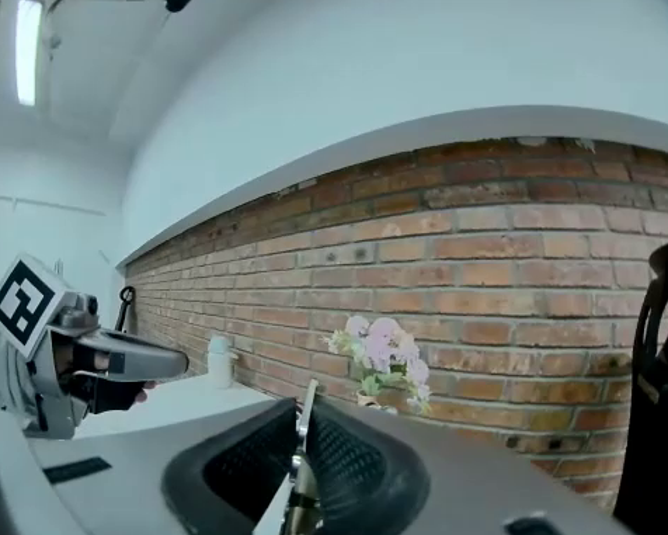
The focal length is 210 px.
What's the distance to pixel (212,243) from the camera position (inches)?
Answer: 34.0 inches
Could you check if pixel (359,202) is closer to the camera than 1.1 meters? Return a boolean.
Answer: true
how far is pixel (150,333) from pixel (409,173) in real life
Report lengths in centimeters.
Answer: 185.2 centimeters
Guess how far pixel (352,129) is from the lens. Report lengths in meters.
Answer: 0.418 meters
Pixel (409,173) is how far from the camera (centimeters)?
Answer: 49.8 centimeters
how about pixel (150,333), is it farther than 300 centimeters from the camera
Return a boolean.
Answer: false
